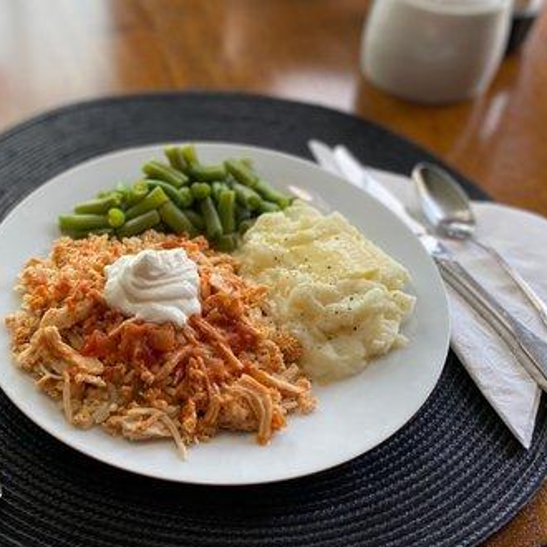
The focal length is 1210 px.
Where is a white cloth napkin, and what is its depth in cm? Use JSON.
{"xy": [546, 277], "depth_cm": 71.0}
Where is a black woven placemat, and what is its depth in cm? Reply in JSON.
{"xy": [158, 516], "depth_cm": 58.0}
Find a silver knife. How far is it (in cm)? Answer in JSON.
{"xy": [496, 315], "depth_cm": 67.3}
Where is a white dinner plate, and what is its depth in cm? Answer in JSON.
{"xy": [227, 451], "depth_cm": 59.3}
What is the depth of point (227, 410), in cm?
60.4
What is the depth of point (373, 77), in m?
0.888
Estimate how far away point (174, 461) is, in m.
0.583
